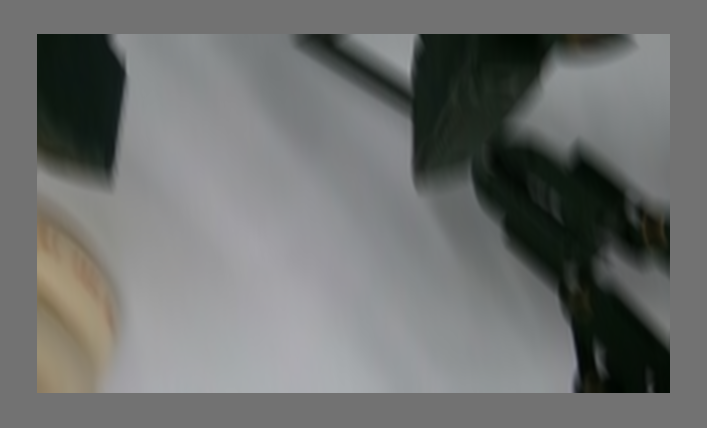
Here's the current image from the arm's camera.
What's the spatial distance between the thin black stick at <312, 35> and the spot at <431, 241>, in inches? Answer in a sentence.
The actual distance between the thin black stick at <312, 35> and the spot at <431, 241> is close to 3.6 inches.
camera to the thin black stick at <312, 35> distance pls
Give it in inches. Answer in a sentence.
Looking through the camera, the thin black stick at <312, 35> is about 6.5 inches away.
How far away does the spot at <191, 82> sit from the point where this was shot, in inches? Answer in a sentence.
The spot at <191, 82> has a depth from the camera of 6.8 inches.
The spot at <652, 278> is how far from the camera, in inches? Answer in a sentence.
The distance from the camera to the spot at <652, 278> comes out to 9.7 inches.
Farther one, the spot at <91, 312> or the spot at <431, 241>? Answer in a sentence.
Between the spot at <91, 312> and the spot at <431, 241>, the object deeper in the scene is the spot at <431, 241>.
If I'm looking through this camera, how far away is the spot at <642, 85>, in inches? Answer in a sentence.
The distance between the lens and the spot at <642, 85> is 7.8 inches.
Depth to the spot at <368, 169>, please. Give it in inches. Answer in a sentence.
The distance between the lens and the spot at <368, 169> is 7.8 inches.
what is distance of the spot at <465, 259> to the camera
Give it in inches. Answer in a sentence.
Seen from the camera, the spot at <465, 259> lies at a depth of 8.9 inches.
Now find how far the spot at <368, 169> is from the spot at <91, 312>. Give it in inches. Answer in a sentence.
The segment joining the spot at <91, 312> and the spot at <368, 169> has a length of 4.0 inches.
